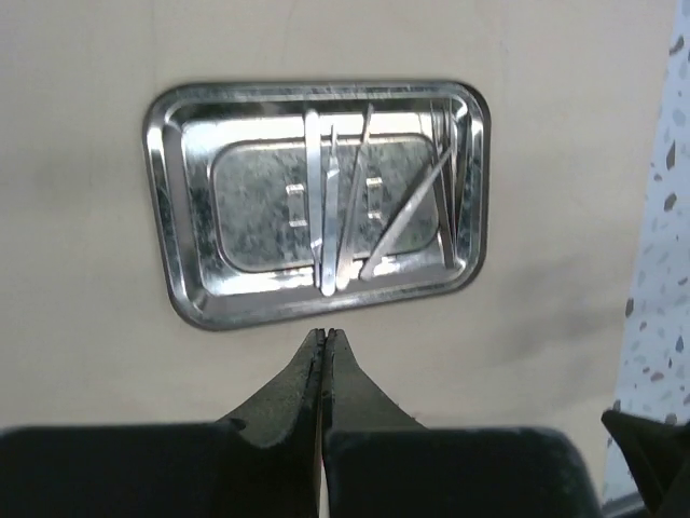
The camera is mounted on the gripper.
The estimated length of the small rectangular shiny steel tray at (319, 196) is 25 cm.
